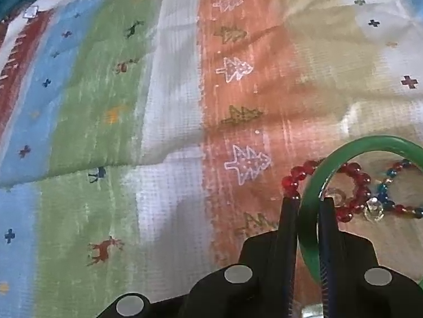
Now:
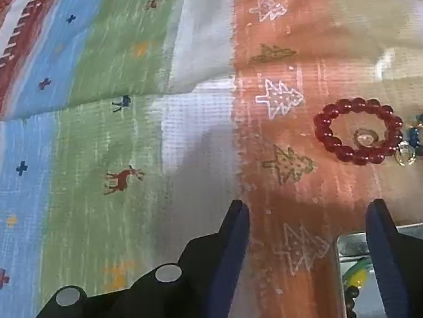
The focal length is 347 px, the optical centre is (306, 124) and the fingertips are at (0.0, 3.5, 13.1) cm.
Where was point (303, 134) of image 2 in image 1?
[272, 198]
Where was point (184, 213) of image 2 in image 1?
[163, 285]
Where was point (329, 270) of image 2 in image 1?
out of view
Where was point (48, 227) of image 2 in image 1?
[38, 296]
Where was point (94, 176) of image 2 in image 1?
[77, 247]
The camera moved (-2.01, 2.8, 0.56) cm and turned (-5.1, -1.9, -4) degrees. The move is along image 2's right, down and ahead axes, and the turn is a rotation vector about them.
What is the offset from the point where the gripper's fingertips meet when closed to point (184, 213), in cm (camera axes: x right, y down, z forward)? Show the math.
Same point in image 1: (163, 285)
Lens distortion: too large to triangulate
Depth ≈ 24.5 cm
Right of the camera ≈ -9.3 cm
Down from the camera ≈ 6.7 cm
Offset = (right, down, depth) - fingertips = (-9.3, 6.7, 24.5) - (0.0, 3.5, 13.1) = (-9.3, 3.2, 11.4) cm
Would the fingertips close on that exact spot? no
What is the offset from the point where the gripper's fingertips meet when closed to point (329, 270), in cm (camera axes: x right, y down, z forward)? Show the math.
Same point in image 1: out of view, so can't triangulate
Depth ≈ 23.2 cm
Right of the camera ≈ 1.6 cm
Down from the camera ≈ 10.4 cm
Offset = (right, down, depth) - fingertips = (1.6, 10.4, 23.2) - (0.0, 3.5, 13.1) = (1.6, 6.9, 10.1) cm
Would the fingertips close on that exact spot? no
